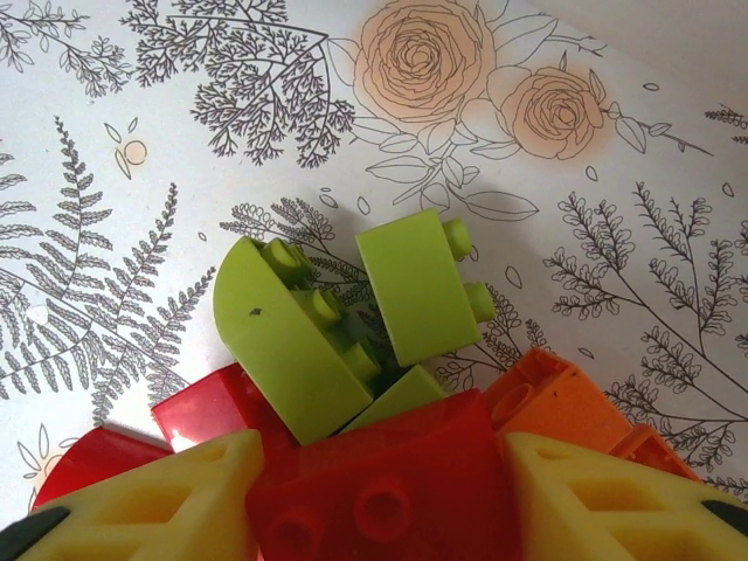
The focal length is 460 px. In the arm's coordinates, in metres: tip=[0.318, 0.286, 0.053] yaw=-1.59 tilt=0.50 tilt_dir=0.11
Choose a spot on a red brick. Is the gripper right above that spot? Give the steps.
Red brick: pixel (374, 451)
Spot straight below the gripper: (383, 454)
Error right in the image ≈ 0.000 m
Error up in the image ≈ 0.005 m
Image right, in the arm's axes = (cos(yaw), sin(yaw)) = (cos(-1.59), sin(-1.59)) = (-0.019, -1.000)
Image up, in the arm's axes = (-sin(yaw), cos(yaw)) = (1.000, -0.019)
Move = error right · image right + error up · image up = 0.000 · (-0.019, -1.000) + 0.005 · (1.000, -0.019) = (0.005, 0.000) m
Goal = tip + move = (0.318, 0.286) + (0.005, 0.000) = (0.323, 0.286) m
Distance to move = √(0.005² + 0.000²) = 0.005 m
Lined up (within 0.02 m)? 0.005 < 0.02, so yes
